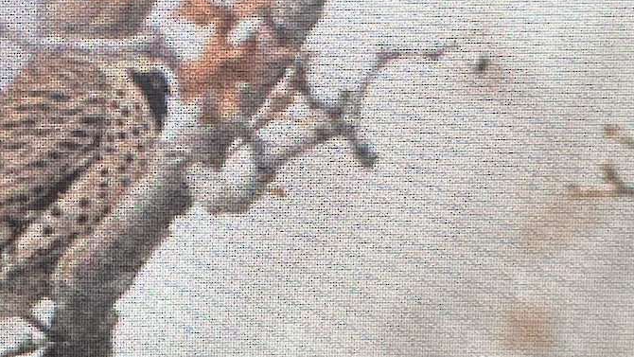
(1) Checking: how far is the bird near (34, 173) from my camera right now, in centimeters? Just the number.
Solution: 75.2
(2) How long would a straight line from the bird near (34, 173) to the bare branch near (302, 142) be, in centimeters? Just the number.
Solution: 11.8
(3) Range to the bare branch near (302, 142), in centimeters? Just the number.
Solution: 70.9
